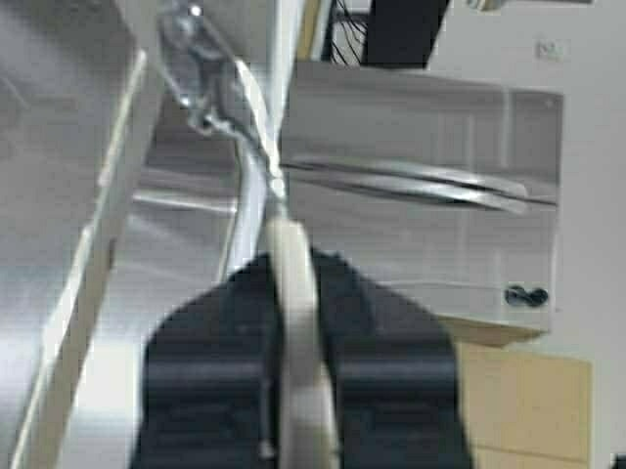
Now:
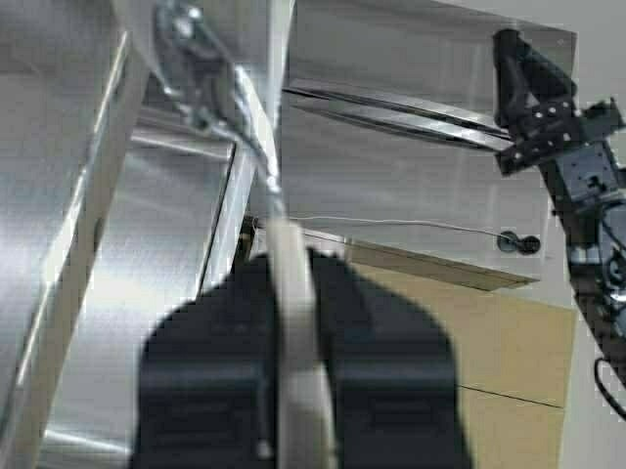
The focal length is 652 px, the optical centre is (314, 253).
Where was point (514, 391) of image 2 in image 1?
[536, 449]
